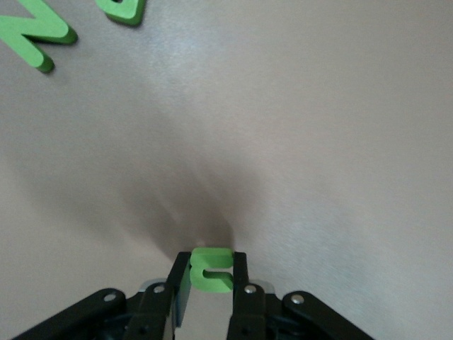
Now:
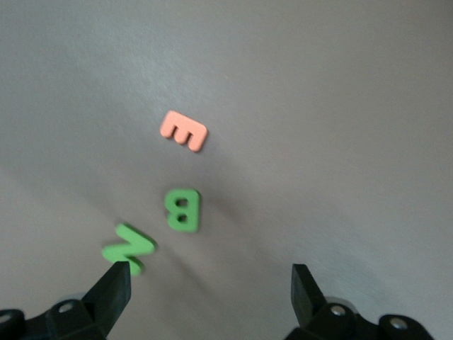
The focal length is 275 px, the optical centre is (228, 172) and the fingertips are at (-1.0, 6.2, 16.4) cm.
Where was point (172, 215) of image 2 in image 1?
out of view
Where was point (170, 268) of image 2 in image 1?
[89, 74]
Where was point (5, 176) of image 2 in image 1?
out of view
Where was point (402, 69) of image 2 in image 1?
out of view
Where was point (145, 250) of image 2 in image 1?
[56, 34]
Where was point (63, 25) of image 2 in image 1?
out of view
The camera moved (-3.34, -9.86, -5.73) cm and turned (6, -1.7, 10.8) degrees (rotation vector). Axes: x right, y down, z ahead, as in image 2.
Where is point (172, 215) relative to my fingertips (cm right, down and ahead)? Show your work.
Same point in image 1: out of view, so can't triangulate
Depth ≈ 20.7 cm
Right of the camera = (x - centre x) * depth / focal length = (172 - 228) * 20.7 / 275 = -4.2 cm
Down from the camera = (y - centre y) * depth / focal length = (215 - 172) * 20.7 / 275 = 3.2 cm
Offset = (right, down, depth) - fingertips = (-4.2, 3.2, 20.7) - (-1.0, 6.2, 16.4) = (-3.2, -3.0, 4.3) cm
Would the fingertips close on that exact spot? no
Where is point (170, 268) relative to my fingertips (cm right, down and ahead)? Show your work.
Same point in image 1: (89, 74)
Lens distortion: small
With the camera's turn undone = (89, 74) rotated by (-6, 1.7, -10.8) degrees = (90, 132)
Shift in y = 132 - 268 = -136 px
Pixels from centre = 132 - 172 = -40 px
Depth = (focal length * move down - pixels from centre * move ahead) / shift = (275 * (-9.86) - (-40) * (-5.73)) / (-136) = (-2711.5 - 229.2) / (-136) = -2940.7 / (-136) = 21.6 cm
Right of the camera = (x - centre x) * depth / focal length = (170 - 228) * 21.6 / 275 = -4.6 cm
Down from the camera = (y - centre y) * depth / focal length = (268 - 172) * 21.6 / 275 = 7.5 cm
Offset = (right, down, depth) - fingertips = (-4.6, 7.5, 21.6) - (-1.0, 6.2, 16.4) = (-3.6, 1.3, 5.2) cm
Would the fingertips close on that exact spot? no
